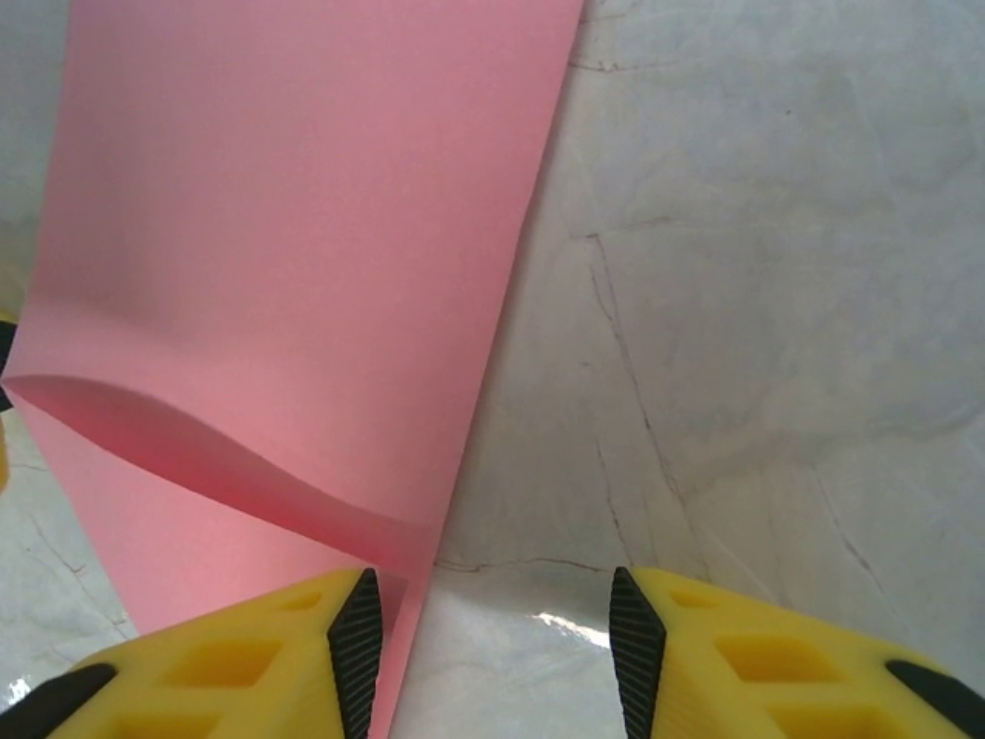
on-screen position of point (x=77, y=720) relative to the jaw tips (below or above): below
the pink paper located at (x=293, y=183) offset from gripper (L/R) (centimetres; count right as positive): -3.4
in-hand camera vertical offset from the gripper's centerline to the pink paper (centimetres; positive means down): -5.6
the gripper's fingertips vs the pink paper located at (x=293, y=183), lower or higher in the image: lower
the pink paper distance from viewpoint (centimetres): 10.3
